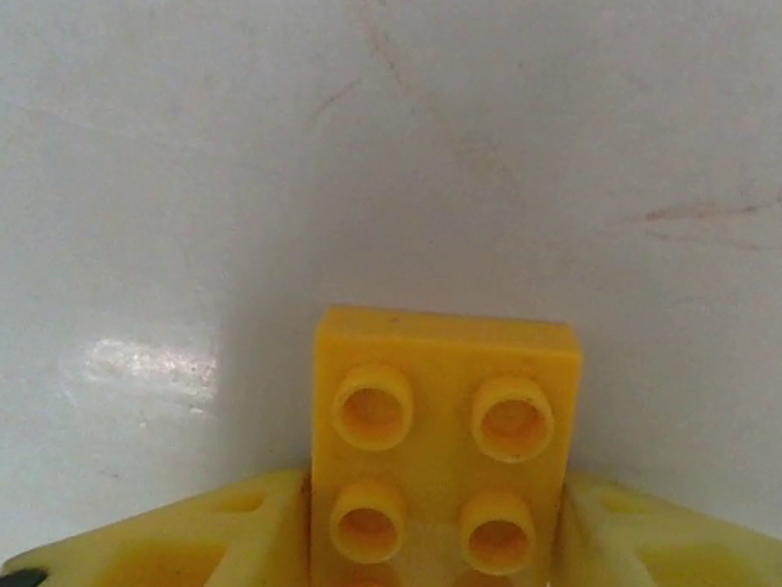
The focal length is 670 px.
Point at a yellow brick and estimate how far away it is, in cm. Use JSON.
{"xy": [443, 452], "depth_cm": 8.1}
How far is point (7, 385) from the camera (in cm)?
9.3
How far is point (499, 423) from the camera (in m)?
0.079
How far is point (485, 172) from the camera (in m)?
0.081
